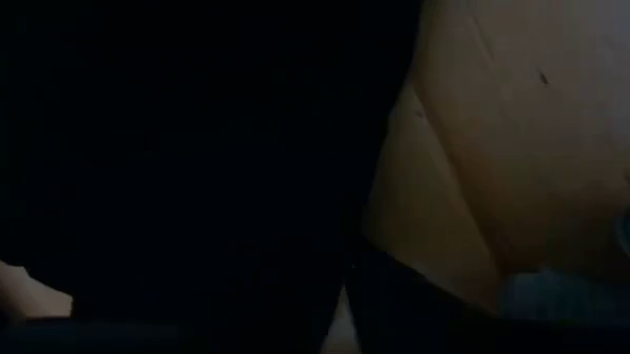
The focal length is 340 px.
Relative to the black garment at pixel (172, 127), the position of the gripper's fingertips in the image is lower.
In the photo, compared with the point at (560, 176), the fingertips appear lower.
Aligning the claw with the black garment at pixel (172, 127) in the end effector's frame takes 5.6 cm to the left and 3.6 cm up.
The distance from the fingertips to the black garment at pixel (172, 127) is 7.1 cm.
